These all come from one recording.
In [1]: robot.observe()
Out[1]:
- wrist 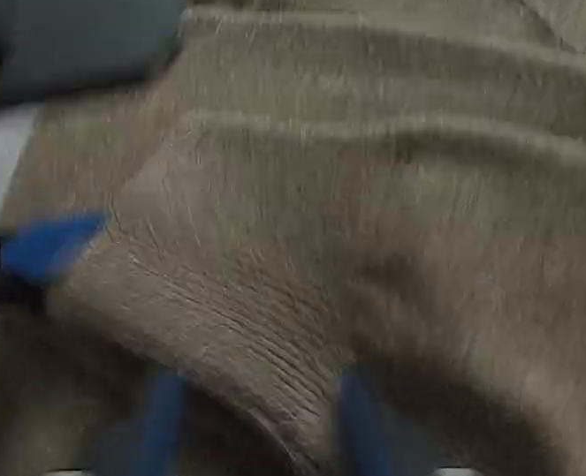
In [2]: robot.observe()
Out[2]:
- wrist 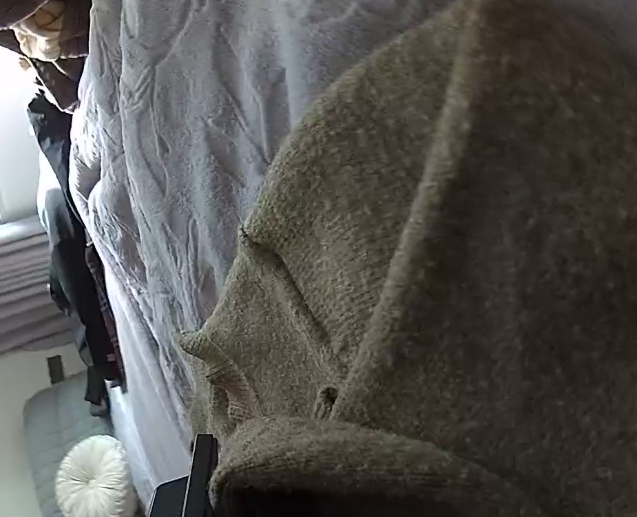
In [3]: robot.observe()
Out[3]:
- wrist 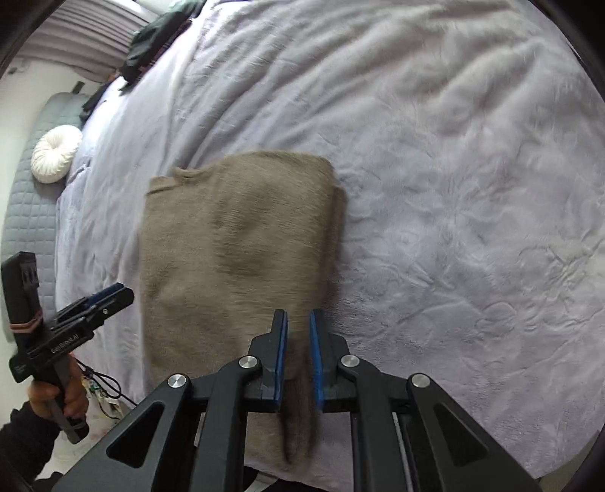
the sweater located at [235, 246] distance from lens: 16 centimetres
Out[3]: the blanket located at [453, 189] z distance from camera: 14 centimetres
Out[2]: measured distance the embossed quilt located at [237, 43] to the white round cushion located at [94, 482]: 155 centimetres
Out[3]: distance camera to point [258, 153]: 18 centimetres
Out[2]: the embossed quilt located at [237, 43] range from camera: 12 centimetres
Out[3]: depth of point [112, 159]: 39 centimetres
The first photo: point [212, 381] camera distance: 14 centimetres
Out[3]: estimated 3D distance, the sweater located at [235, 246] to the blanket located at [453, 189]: 17 centimetres
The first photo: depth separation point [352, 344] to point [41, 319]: 4 centimetres
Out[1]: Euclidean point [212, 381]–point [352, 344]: 4 centimetres
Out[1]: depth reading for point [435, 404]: 13 centimetres
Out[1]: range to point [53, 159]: 21 centimetres
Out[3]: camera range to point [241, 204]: 17 centimetres
